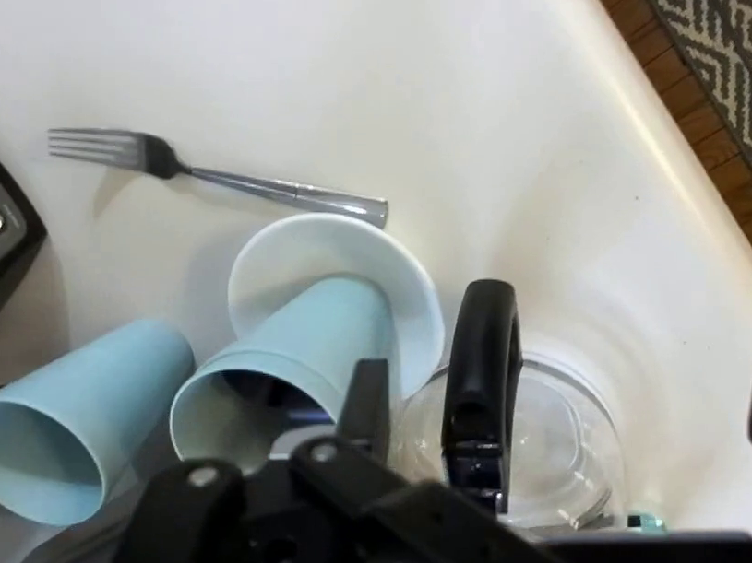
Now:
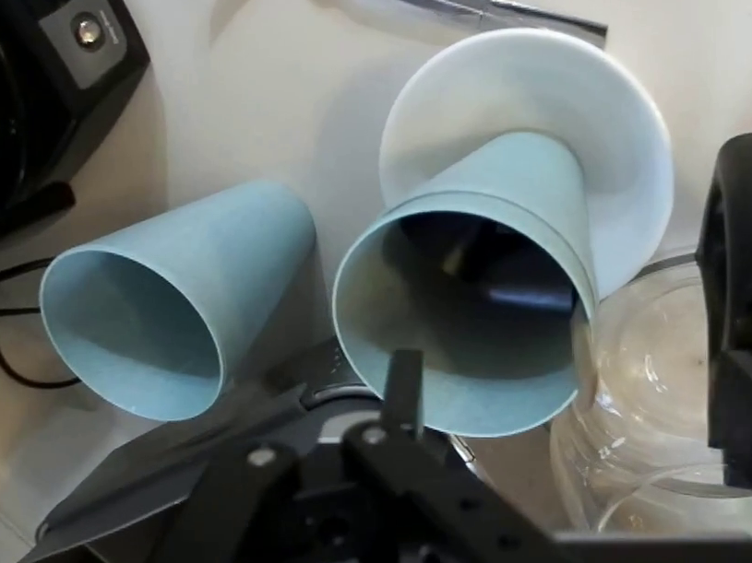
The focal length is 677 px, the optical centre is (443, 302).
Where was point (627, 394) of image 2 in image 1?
hidden
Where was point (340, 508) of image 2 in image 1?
on the gripper
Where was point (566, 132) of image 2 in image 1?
[369, 275]
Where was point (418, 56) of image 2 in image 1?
[251, 228]
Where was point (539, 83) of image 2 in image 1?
[340, 244]
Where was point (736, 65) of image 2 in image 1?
[481, 224]
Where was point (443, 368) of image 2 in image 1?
hidden
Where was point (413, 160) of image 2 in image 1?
[255, 303]
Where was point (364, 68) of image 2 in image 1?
[217, 232]
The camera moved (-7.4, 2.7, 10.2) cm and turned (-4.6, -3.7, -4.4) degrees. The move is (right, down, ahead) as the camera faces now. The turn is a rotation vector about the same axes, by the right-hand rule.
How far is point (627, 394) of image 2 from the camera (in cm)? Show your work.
In image 1: hidden, so can't triangulate
Depth ≈ 38.0 cm
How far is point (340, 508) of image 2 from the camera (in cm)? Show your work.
In image 1: it moves with the camera, so can't triangulate
Depth ≈ 11.4 cm
